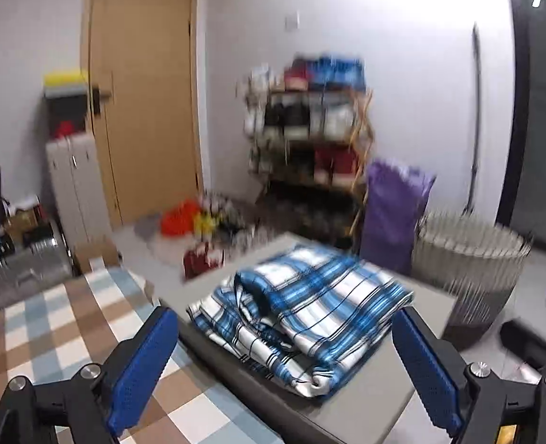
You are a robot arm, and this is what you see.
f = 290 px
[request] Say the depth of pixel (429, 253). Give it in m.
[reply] Roughly 0.825 m.
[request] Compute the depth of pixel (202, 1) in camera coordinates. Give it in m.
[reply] 1.844 m from the camera.
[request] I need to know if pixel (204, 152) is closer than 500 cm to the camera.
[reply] Yep.
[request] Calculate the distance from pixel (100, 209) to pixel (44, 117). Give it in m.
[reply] It comes to 0.762 m.
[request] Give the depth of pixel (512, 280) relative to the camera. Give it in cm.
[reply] Roughly 72.5 cm.
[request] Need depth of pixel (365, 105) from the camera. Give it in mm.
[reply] 1219 mm, roughly.
